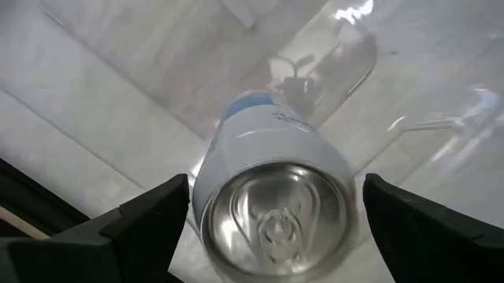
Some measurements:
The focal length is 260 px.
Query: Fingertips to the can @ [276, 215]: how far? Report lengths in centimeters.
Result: It measures 1.7 cm.
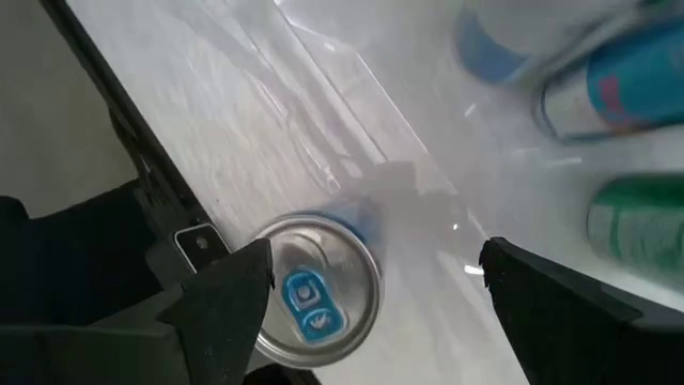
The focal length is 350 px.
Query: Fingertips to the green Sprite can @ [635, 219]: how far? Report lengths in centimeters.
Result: It measures 14.9 cm.
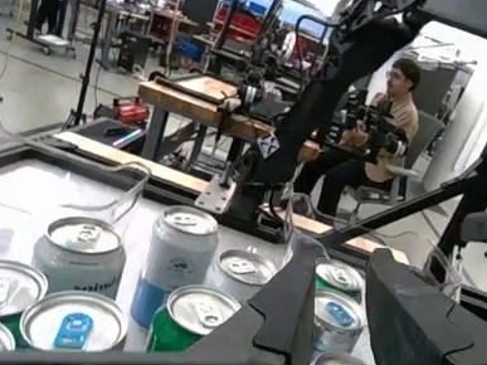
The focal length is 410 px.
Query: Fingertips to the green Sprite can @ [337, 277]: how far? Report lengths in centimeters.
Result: It measures 31.3 cm.
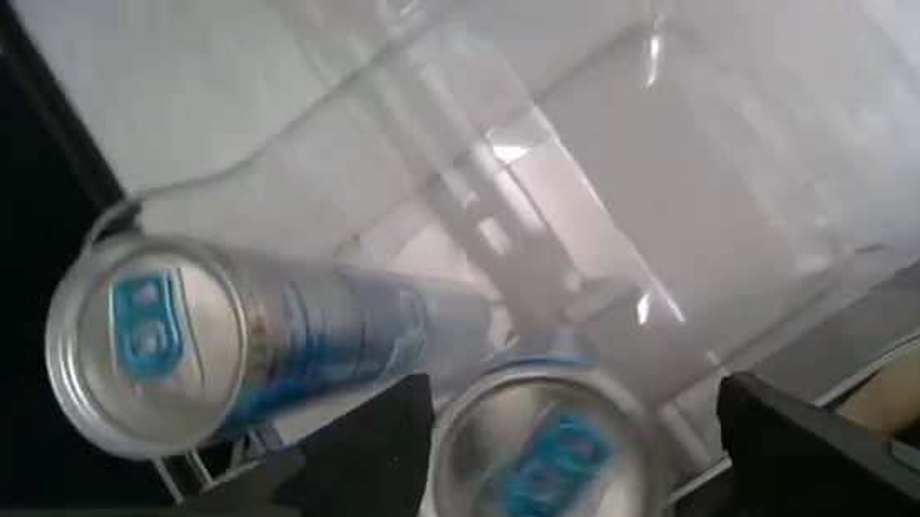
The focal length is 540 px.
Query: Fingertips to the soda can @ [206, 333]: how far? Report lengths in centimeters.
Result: It measures 8.4 cm.
